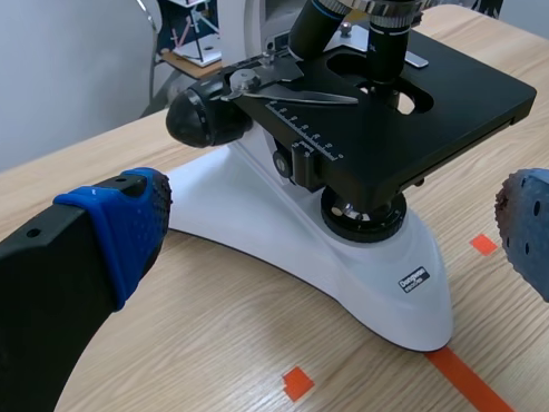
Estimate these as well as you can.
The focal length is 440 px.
For the spot at <247, 398> versus the spot at <506, 2>, the deeper object is the spot at <506, 2>.
Of the spot at <482, 312> and the spot at <55, 33>, the one farther from the camera is the spot at <55, 33>.
The picture puts the spot at <329, 22> at a depth of 9.7 inches.
The spot at <253, 98> has a depth from the camera of 10.1 inches.
The straight-line distance between the spot at <247, 398> and the spot at <329, 22> is 10.2 inches.
From the lens, the spot at <194, 219> is about 15.5 inches away.
